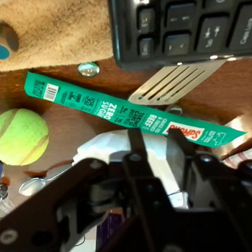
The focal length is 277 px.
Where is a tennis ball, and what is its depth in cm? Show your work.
Position in the image: (18, 136)
Endpoints: (18, 109), (18, 165)
Span in pixels = 165 - 109 = 56 px
Actual span: about 6.0 cm
Distance from the camera = focal length * actual span / span in pixels = 277 * 6.0 / 56 = 29.7 cm
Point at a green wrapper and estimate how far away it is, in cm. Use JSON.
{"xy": [130, 112], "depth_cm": 28.8}
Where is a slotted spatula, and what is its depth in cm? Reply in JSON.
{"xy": [175, 84], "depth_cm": 24.2}
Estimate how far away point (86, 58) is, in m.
0.224
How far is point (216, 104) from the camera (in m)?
0.298
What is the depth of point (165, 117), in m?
0.293
